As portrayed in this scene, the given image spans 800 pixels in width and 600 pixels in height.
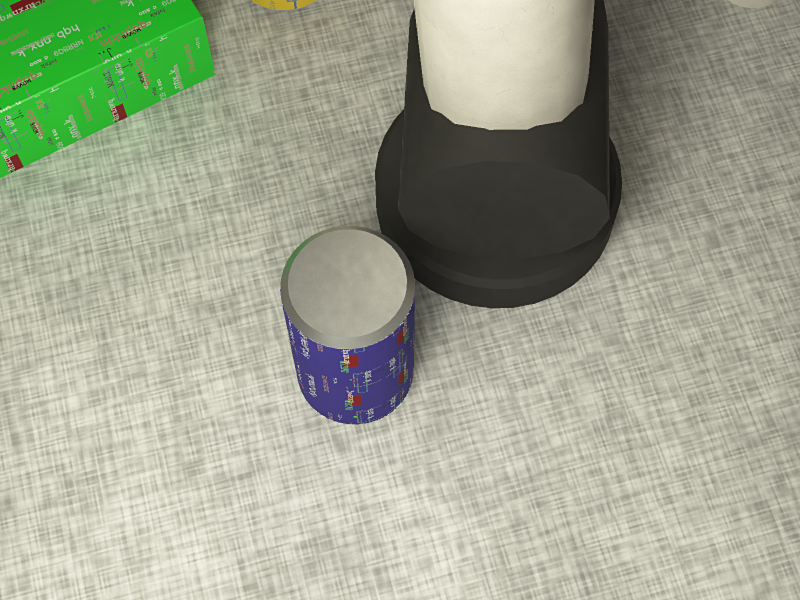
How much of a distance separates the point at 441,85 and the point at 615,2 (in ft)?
0.88

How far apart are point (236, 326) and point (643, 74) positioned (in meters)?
0.30

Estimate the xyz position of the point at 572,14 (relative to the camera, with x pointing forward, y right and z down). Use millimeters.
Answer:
(597, 76, -125)

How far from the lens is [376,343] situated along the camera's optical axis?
0.66 metres

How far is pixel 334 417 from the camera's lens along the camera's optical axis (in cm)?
75.1

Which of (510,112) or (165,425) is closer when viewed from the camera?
(510,112)

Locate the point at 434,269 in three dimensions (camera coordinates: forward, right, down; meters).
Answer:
(0.764, 0.019, -0.017)

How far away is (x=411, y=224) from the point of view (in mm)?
721

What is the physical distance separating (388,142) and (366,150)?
41 mm

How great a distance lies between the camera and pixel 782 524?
0.74 m

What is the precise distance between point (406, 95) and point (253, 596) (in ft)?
0.92

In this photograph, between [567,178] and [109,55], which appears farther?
[109,55]

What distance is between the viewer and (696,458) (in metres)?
0.75

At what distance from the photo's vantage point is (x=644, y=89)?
0.85 metres

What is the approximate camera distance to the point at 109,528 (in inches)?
29.03

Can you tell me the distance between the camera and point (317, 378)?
703 millimetres

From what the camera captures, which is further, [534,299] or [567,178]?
[534,299]

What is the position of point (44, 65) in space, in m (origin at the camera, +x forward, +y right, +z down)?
(0.784, -0.205, -0.135)

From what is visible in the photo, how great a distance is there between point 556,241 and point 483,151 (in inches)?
3.68

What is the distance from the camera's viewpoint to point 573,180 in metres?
0.67

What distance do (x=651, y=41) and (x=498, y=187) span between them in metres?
0.24
